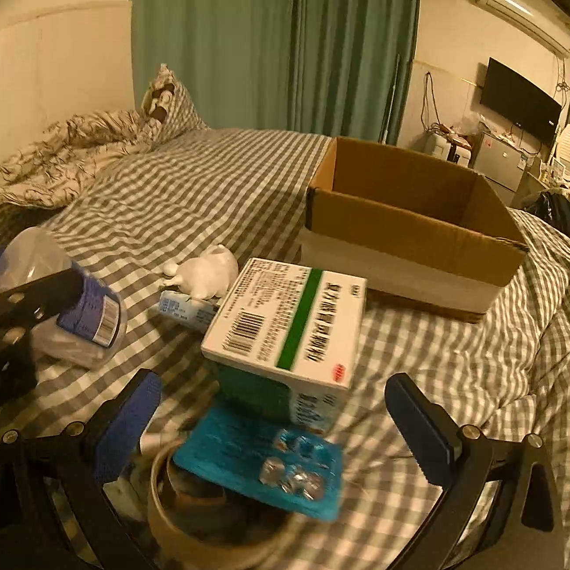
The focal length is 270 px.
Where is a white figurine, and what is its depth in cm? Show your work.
Pixel: (207, 276)
Edge pixels: (177, 285), (237, 263)
Apparent size = sqrt((237 - 177)**2 + (285 - 263)**2) = 64 px
Physical size ~ 6.4 cm
Depth = focal length * physical size / apparent size = 270 * 6.4 / 64 = 27.0 cm
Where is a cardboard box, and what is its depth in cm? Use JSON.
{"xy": [411, 222], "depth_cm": 18.6}
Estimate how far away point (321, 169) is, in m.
0.241
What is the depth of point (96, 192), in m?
0.319
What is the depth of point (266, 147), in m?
0.542
